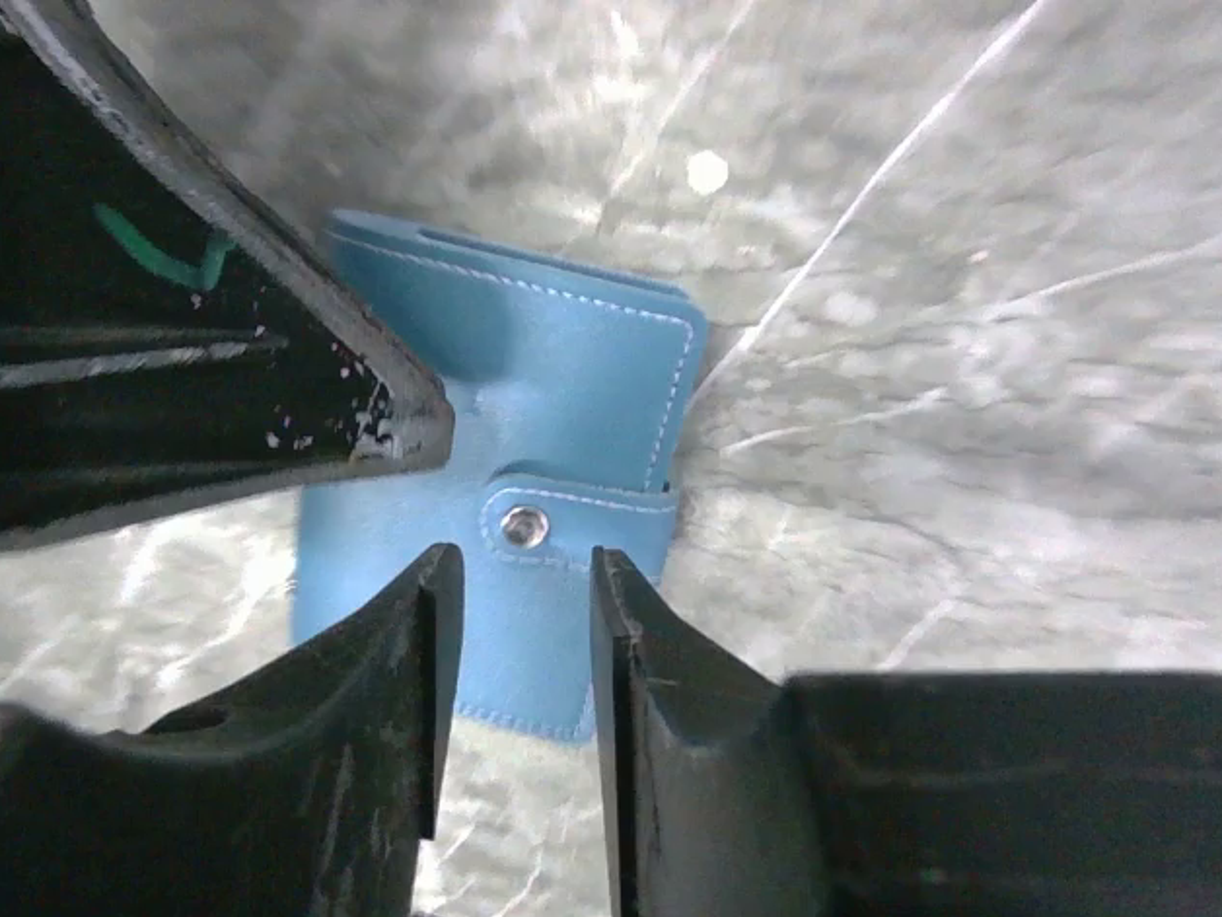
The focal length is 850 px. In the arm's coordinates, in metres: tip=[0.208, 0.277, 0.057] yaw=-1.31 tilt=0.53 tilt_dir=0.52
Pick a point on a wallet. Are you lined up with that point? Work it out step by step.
Wallet: at (557, 341)
Where the gripper would land: (549, 511)
Gap right in the image ≈ 0.002 m
Gap up in the image ≈ 0.035 m
Image right, in the arm's axes = (cos(yaw), sin(yaw)) = (cos(-1.31), sin(-1.31)) = (0.258, -0.966)
Image up, in the arm's axes = (-sin(yaw), cos(yaw)) = (0.966, 0.258)
Move = gap right · image right + gap up · image up = 0.002 · (0.258, -0.966) + 0.035 · (0.966, 0.258) = (0.034, 0.007) m
Target = tip + move = (0.208, 0.277) + (0.034, 0.007) = (0.242, 0.284) m
Length of the move = √(0.034² + 0.007²) = 0.035 m
Lined up (within 0.02 m)? 0.035 ≥ 0.02, so no
